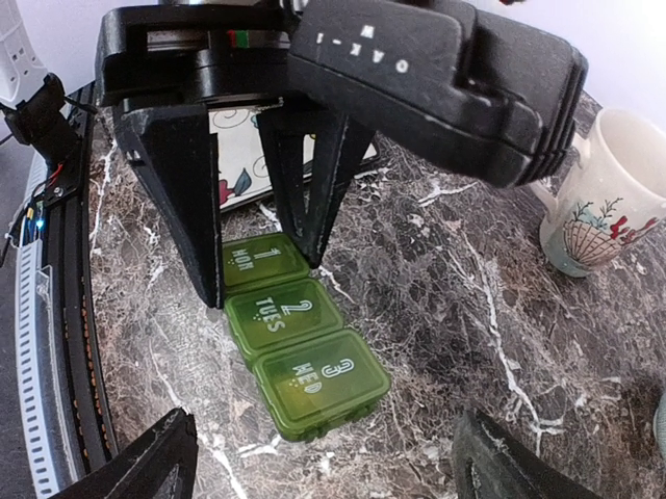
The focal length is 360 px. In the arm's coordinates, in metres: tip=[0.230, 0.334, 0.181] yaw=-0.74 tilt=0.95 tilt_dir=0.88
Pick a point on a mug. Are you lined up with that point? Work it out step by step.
Mug: at (609, 202)
Going straight down, the gripper lands at: (325, 431)
Error right in the picture ≈ 0.192 m
Error up in the picture ≈ 0.120 m
Picture right, in the arm's axes = (cos(yaw), sin(yaw)) = (cos(-0.74), sin(-0.74)) = (0.738, -0.674)
Picture up, in the arm's axes = (-sin(yaw), cos(yaw)) = (0.674, 0.738)
Move = error right × picture right + error up × picture up = 0.192 × (0.738, -0.674) + 0.120 × (0.674, 0.738) = (0.223, -0.041) m
Target = tip + move = (0.230, 0.334) + (0.223, -0.041) = (0.453, 0.293) m
Length of the move = √(0.223² + (-0.041)²) = 0.227 m
Lined up (within 0.02 m)? 0.227 ≥ 0.02, so no
